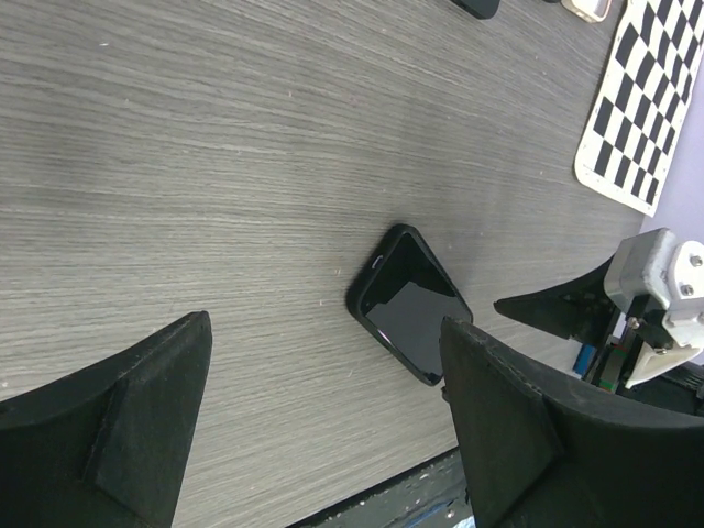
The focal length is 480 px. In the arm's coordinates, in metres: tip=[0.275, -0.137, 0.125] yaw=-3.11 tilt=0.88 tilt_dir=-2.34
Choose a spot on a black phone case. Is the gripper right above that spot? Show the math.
Black phone case: at (402, 230)
Spot straight below the gripper: (171, 250)
Gap right in the picture: about 0.164 m
Gap up in the picture: about -0.013 m, after correcting for the viewing angle (in raw pixels, the point is above the landing spot)
Picture right, in the arm's axes = (cos(yaw), sin(yaw)) = (cos(-3.11), sin(-3.11)) = (-1.000, -0.032)
Picture up, in the arm's axes = (-sin(yaw), cos(yaw)) = (0.032, -1.000)
Move = gap right * picture right + gap up * picture up = 0.164 * (-1.000, -0.032) + (-0.013) * (0.032, -1.000) = (-0.164, 0.008) m
Target = tip + move = (0.275, -0.137) + (-0.164, 0.008) = (0.111, -0.129) m
Length of the move = sqrt((-0.164)^2 + 0.008^2) = 0.164 m
Lined up (within 0.02 m)? 0.164 >= 0.02, so no
